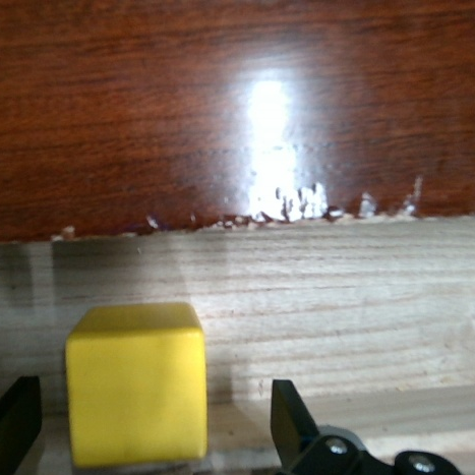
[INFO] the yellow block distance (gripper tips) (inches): 1.3
